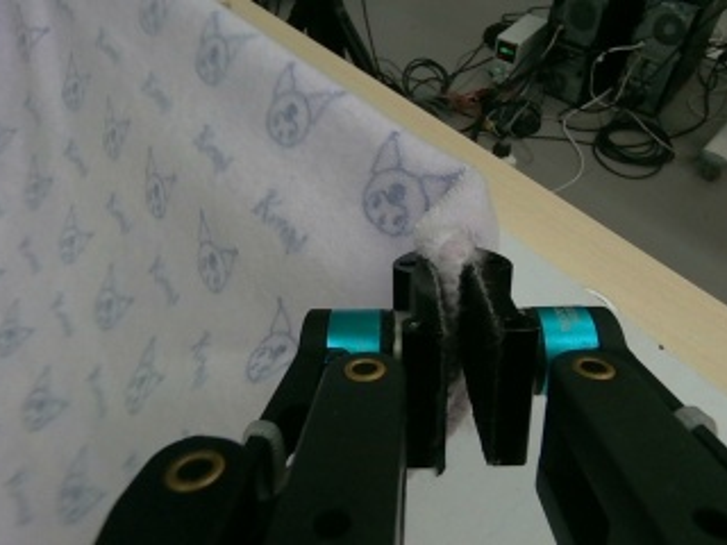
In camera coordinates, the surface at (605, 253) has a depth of 0.33 m.
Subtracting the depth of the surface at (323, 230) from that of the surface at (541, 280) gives 0.15 m.
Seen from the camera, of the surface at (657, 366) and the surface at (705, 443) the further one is the surface at (657, 366).
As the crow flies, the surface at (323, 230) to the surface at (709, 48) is 1.92 m.
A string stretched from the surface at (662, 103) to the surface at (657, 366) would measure 1.42 m.
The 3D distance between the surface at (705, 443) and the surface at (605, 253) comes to 0.31 m.
